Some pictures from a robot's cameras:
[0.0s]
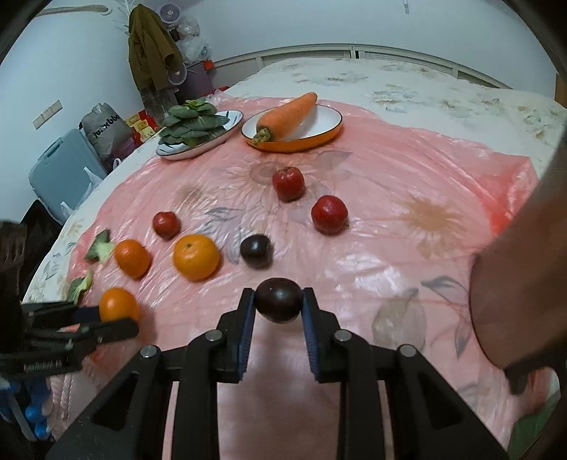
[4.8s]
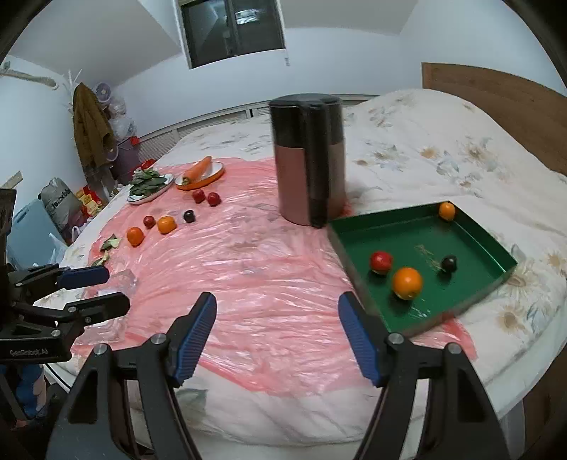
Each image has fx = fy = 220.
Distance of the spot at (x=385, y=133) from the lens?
75.5 cm

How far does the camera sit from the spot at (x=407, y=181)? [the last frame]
47.6 cm

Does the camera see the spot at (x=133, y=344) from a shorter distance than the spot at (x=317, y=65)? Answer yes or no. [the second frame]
Yes

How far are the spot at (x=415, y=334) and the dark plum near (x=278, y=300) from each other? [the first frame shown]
10.7 cm

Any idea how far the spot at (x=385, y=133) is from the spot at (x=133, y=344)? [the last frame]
102.6 cm

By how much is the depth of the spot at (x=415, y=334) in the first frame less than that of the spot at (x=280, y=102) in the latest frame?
18.2 cm

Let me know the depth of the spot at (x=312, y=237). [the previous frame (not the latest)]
19.5 cm

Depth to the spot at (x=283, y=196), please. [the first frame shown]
22.7 cm

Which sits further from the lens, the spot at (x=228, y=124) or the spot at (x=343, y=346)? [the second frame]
The spot at (x=228, y=124)

